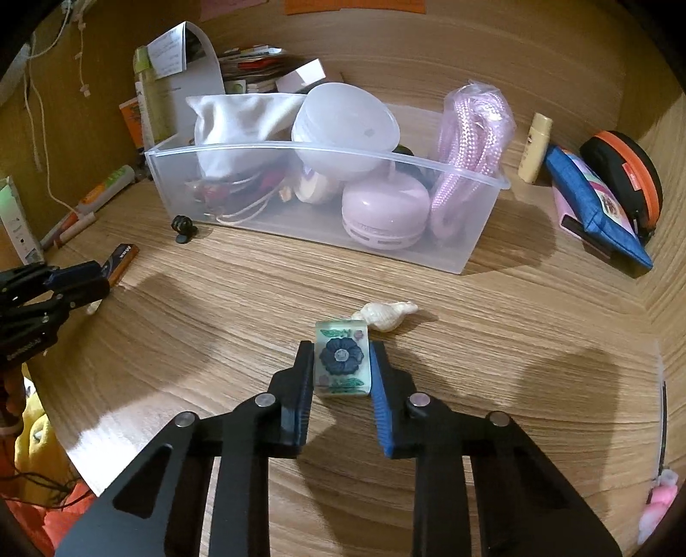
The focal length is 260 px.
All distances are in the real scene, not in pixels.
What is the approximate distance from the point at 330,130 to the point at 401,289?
10.4 centimetres

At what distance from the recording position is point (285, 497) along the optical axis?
0.08 meters

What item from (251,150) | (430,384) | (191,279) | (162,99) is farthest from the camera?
(162,99)

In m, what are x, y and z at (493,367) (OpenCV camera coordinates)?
(0.083, 0.044, 0.120)

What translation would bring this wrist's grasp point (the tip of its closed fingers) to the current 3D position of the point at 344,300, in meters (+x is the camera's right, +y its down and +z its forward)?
(0.002, -0.028, 0.023)

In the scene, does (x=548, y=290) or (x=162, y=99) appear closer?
(x=548, y=290)

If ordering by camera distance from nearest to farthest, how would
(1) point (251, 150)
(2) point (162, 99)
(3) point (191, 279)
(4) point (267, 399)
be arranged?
(4) point (267, 399)
(1) point (251, 150)
(3) point (191, 279)
(2) point (162, 99)

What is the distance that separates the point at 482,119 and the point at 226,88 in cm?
32.5

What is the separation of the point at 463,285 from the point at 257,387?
0.14 metres

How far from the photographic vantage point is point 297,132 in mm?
141

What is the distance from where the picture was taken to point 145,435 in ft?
0.31

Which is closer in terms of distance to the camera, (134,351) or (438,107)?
(134,351)

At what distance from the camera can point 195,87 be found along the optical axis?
24.7 cm

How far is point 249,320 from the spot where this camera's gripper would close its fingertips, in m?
0.06

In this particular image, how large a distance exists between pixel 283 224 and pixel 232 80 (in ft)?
0.84

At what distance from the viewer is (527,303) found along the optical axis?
0.15 metres

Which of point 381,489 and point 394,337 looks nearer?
point 381,489

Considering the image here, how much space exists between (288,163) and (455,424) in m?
0.15

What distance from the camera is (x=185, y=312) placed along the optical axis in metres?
0.15

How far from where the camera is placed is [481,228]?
0.13 metres

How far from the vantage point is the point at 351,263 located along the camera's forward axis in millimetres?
173

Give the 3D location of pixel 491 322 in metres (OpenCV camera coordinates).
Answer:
(0.091, 0.022, 0.139)

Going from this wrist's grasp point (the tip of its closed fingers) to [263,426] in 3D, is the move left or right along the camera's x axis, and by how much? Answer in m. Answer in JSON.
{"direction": "left", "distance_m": 0.023}

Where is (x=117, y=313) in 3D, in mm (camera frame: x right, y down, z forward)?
(-163, 21, 144)

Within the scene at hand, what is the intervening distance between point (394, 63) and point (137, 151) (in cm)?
45.2

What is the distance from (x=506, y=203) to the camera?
23.4cm

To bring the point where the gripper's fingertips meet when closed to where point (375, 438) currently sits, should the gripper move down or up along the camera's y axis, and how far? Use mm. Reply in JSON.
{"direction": "down", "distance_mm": 30}
